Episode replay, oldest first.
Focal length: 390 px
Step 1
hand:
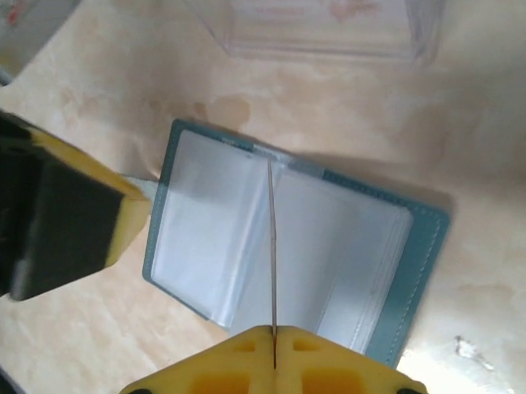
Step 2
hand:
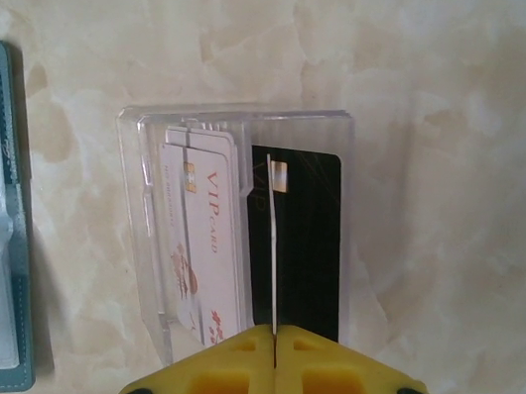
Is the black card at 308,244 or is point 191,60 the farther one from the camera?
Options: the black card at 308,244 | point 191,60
point 191,60
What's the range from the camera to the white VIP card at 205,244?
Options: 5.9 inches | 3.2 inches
5.9 inches
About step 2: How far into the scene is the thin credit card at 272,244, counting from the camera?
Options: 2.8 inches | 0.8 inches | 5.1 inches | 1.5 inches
5.1 inches
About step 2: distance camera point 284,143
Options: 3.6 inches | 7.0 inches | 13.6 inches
7.0 inches
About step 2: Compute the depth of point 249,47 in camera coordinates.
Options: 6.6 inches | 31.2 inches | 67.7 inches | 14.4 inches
6.6 inches
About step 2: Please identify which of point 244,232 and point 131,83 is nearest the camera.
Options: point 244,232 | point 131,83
point 244,232
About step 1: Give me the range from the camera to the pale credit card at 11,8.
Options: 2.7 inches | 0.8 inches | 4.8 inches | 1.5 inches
4.8 inches
